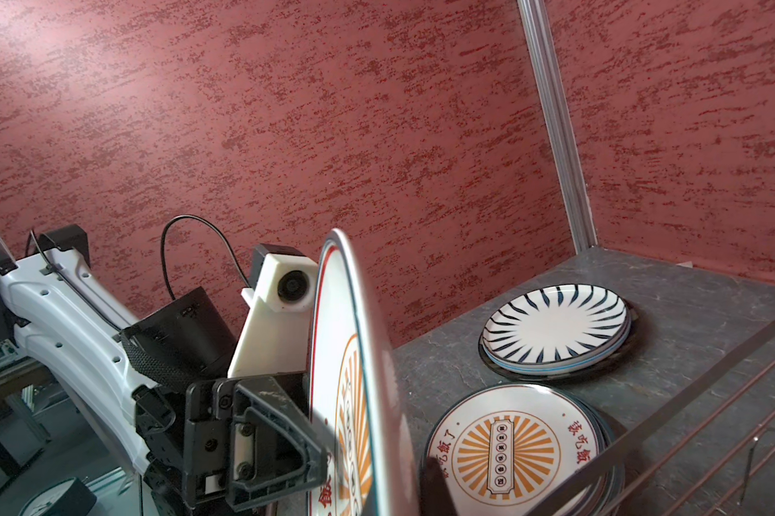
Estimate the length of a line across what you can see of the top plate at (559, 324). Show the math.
Actual size ≈ 20.2 cm
Edge pixels: (482, 339), (627, 316)
Apparent size = sqrt((627 - 482)^2 + (339 - 316)^2) = 147 px
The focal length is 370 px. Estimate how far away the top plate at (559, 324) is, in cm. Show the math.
Distance = focal length * actual size / apparent size = 370 * 20.2 / 147 = 50.8 cm
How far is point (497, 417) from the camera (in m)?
0.437
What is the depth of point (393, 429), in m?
0.069
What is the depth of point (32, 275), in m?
0.356
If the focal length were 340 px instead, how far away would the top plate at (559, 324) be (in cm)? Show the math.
Distance = focal length * actual size / apparent size = 340 * 20.2 / 147 = 46.7 cm
